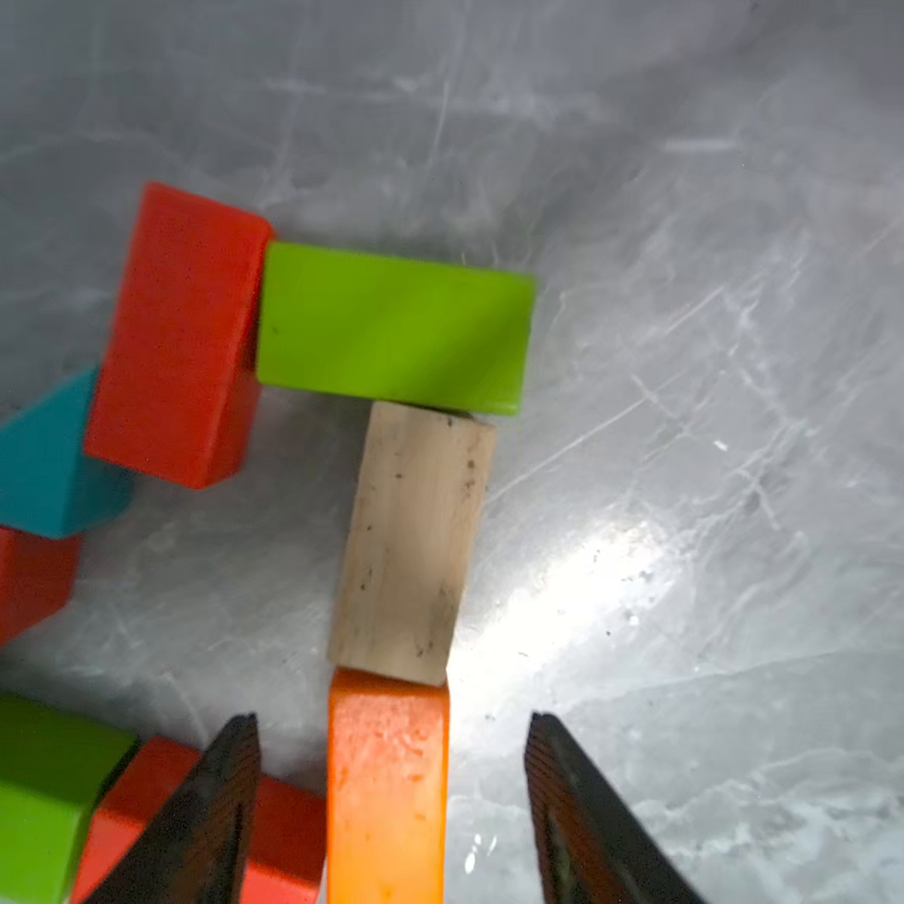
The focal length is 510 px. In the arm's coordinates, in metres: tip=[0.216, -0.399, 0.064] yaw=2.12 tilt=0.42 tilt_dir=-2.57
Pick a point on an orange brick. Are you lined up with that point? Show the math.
Orange brick: pixel (387, 717)
Spot straight below the gripper: (412, 673)
Gap right in the picture: about -0.006 m
Gap up in the picture: about -0.010 m
Picture right, in the arm's axes = (cos(yaw), sin(yaw)) = (cos(2.12), sin(2.12)) = (-0.522, 0.853)
Picture up, in the arm's axes = (-sin(yaw), cos(yaw)) = (-0.853, -0.522)
Move = gap right * picture right + gap up * picture up = -0.006 * (-0.522, 0.853) + (-0.010) * (-0.853, -0.522) = (0.012, 0.000) m
New position = tip + move = (0.216, -0.399) + (0.012, 0.000) = (0.228, -0.399) m
Length of the move = sqrt(0.012^2 + 0.000^2) = 0.012 m
Lined up (within 0.02 m)? 0.012 < 0.02, so yes
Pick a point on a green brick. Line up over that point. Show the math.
Green brick: pixel (372, 328)
Spot straight below the gripper: (412, 673)
Gap right in the picture: about -0.008 m
Gap up in the picture: about 0.075 m
Picture right, in the arm's axes = (cos(yaw), sin(yaw)) = (cos(2.12), sin(2.12)) = (-0.522, 0.853)
Picture up, in the arm's axes = (-sin(yaw), cos(yaw)) = (-0.853, -0.522)
Move = gap right * picture right + gap up * picture up = -0.008 * (-0.522, 0.853) + 0.075 * (-0.853, -0.522) = (-0.060, -0.046) m
New position = tip + move = (0.216, -0.399) + (-0.060, -0.046) = (0.156, -0.445) m
Length of the move = sqrt((-0.060)^2 + (-0.046)^2) = 0.076 m
Already lined up (within 0.02 m)? 0.076 >= 0.02, so no
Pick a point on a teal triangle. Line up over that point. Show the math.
Teal triangle: pixel (25, 481)
Spot straight below the gripper: (412, 673)
Gap right in the picture: about -0.089 m
Gap up in the picture: about 0.044 m
Picture right, in the arm's axes = (cos(yaw), sin(yaw)) = (cos(2.12), sin(2.12)) = (-0.522, 0.853)
Picture up, in the arm's axes = (-sin(yaw), cos(yaw)) = (-0.853, -0.522)
Move = gap right * picture right + gap up * picture up = -0.089 * (-0.522, 0.853) + 0.044 * (-0.853, -0.522) = (0.009, -0.099) m
New position = tip + move = (0.216, -0.399) + (0.009, -0.099) = (0.225, -0.498) m
Length of the move = sqrt(0.009^2 + (-0.099)^2) = 0.099 m
Already lined up (within 0.02 m)? 0.099 >= 0.02, so no
